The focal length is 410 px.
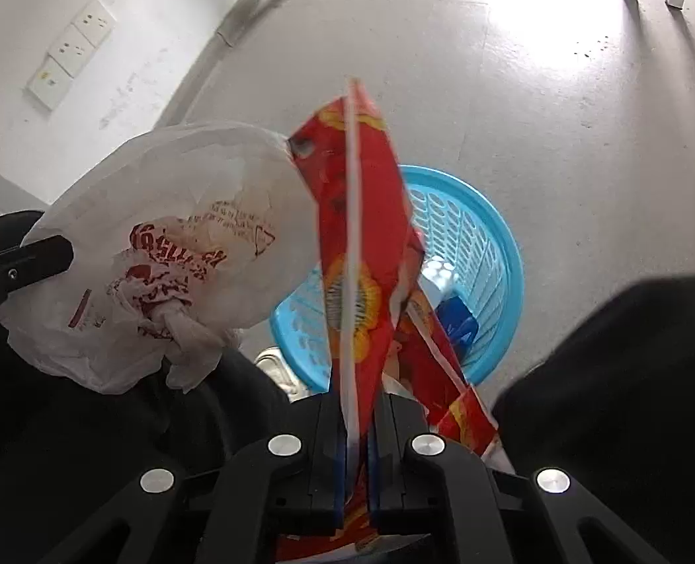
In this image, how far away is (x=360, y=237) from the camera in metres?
0.090

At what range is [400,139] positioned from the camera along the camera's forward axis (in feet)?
2.366

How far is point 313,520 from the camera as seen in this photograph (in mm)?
70

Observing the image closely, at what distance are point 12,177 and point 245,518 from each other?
80.3 cm

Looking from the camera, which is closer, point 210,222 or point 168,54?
point 210,222

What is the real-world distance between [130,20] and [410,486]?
3.212ft

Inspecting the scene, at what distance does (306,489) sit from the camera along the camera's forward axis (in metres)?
0.074

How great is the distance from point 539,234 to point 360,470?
1.970ft

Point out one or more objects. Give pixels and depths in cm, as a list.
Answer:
- basket [481, 255]: 44.5 cm
- red snack wrapper [362, 222]: 9.0 cm

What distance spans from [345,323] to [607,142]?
0.746m

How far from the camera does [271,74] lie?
87.9 cm

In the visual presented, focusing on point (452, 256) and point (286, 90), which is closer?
point (452, 256)

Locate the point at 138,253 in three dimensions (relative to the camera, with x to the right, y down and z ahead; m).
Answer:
(-0.093, -0.012, 0.164)

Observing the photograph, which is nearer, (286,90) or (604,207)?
(604,207)

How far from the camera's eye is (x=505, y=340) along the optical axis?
339 millimetres

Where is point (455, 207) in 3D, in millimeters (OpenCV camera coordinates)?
(117, -81, 427)

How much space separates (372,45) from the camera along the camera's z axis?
82.8 cm

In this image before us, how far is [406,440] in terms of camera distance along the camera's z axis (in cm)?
8.6
